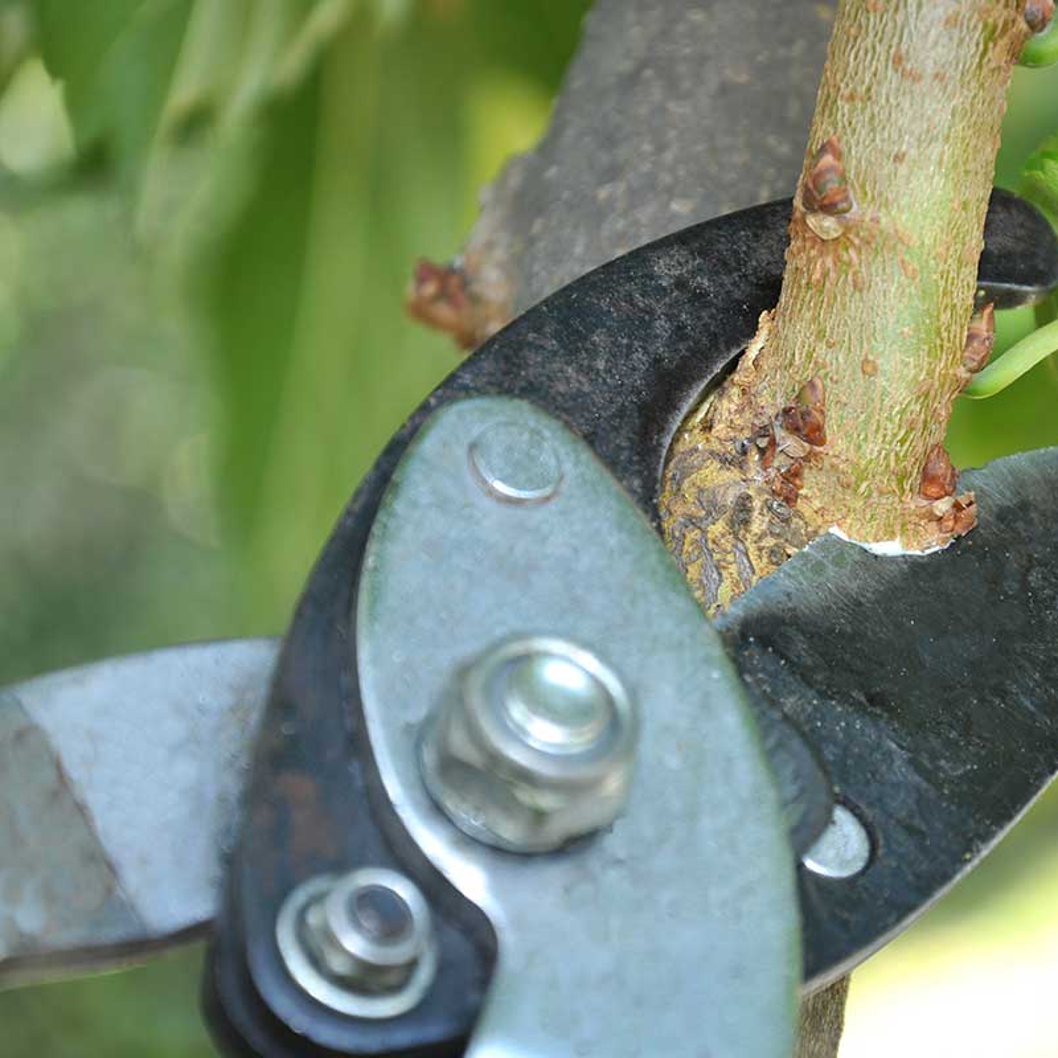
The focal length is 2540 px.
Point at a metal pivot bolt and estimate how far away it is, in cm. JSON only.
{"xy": [533, 746], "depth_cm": 16.7}
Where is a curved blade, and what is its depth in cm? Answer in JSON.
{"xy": [971, 663], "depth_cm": 19.8}
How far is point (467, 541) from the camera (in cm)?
18.2
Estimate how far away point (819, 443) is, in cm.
19.4
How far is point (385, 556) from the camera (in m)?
0.179
